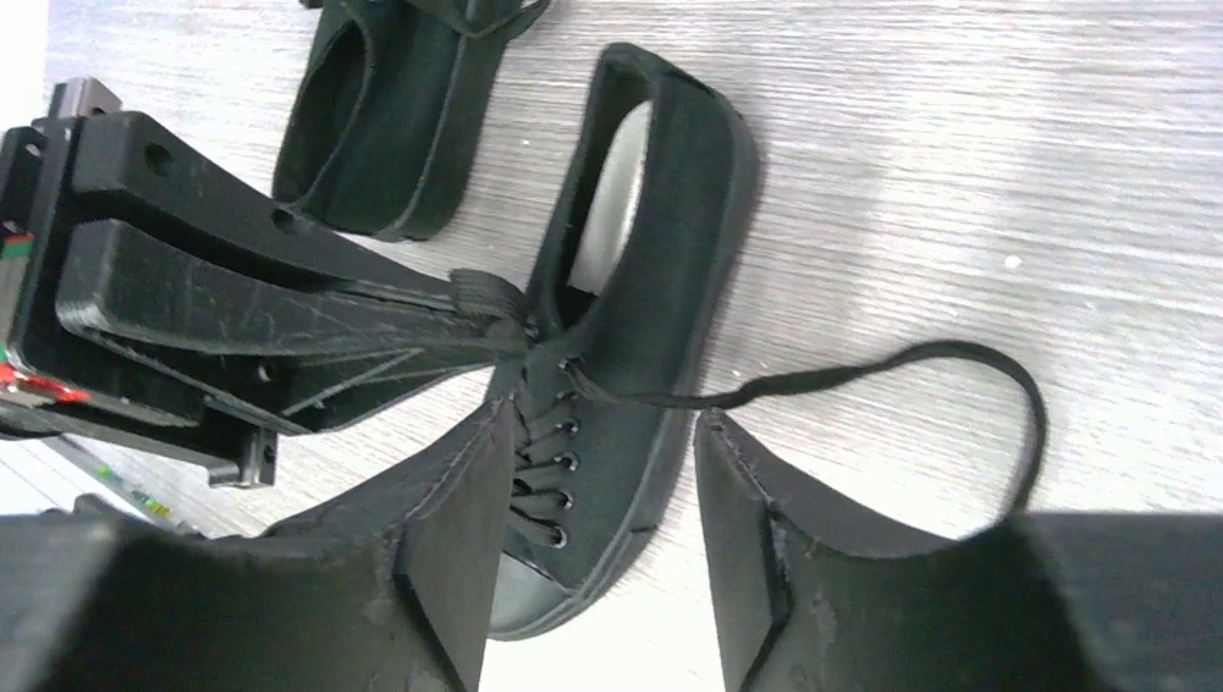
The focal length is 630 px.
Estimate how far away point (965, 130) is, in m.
0.212
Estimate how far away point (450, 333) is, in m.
0.189
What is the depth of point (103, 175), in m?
0.131
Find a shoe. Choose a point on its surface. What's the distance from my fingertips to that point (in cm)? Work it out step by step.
Where the fingertips would meet: pixel (602, 418), depth ~ 14.9 cm
Shoe: pixel (600, 450), depth ~ 23.9 cm
Forward = object depth - fingertip depth = 23.9 - 14.9 = 9.0 cm
Right of the fingertips ~ -0.2 cm
Down from the fingertips ~ 2.2 cm
Straight-line distance = sqrt(forward**2 + right**2 + down**2) = sqrt(9.0**2 + (-0.2)**2 + 2.2**2) = 9.3 cm
